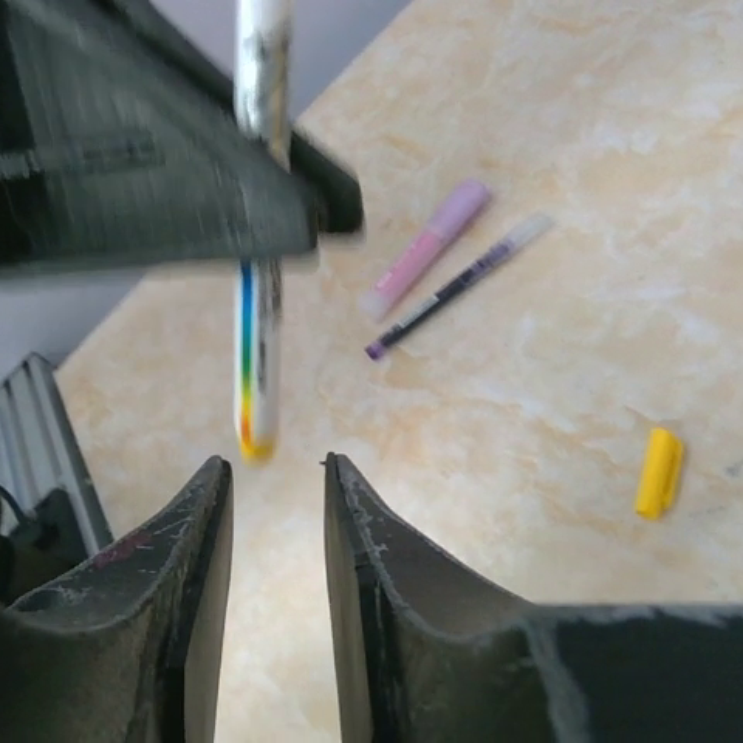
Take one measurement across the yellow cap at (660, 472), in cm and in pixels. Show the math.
Physical size: about 4.3 cm
Endpoints: (651, 519), (670, 429)
Size in the image = sqrt((670 - 651)^2 + (519 - 429)^2) = 92 px
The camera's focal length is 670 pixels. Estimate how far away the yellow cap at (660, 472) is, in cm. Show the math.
Distance from the camera = focal length * physical size / size in the image = 670 * 4.3 / 92 = 31.3 cm
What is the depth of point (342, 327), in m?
0.481
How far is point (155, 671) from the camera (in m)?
0.063
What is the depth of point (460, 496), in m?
0.366
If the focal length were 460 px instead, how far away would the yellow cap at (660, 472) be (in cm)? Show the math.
Distance from the camera = focal length * physical size / size in the image = 460 * 4.3 / 92 = 21.5 cm
